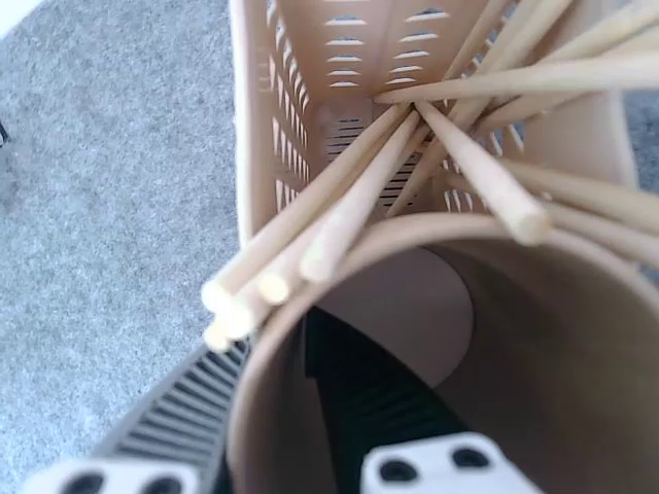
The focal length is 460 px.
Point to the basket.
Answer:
(308, 62)

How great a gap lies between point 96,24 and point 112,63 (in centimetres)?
2.5

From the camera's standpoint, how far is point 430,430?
0.086 metres

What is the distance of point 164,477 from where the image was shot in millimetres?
73

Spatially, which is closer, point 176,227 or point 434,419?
point 434,419

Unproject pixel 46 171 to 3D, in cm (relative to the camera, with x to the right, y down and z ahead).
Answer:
(-17.4, -4.7, 29.1)

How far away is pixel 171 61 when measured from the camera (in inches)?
10.47

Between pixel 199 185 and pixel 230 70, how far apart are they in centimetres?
6.8

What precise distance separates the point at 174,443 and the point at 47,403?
30.2cm

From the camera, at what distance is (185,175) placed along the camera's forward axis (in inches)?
10.83

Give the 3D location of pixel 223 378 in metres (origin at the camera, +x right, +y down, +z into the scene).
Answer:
(-0.021, 0.028, 0.098)

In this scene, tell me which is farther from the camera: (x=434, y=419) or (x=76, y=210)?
(x=76, y=210)

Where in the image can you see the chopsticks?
(340, 216)

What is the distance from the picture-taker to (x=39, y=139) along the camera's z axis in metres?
0.290

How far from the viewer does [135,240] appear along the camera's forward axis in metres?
0.285

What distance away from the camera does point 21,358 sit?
0.322 metres

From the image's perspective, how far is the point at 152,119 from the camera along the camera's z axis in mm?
273

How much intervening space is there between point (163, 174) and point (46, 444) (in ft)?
0.709

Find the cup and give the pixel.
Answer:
(536,340)
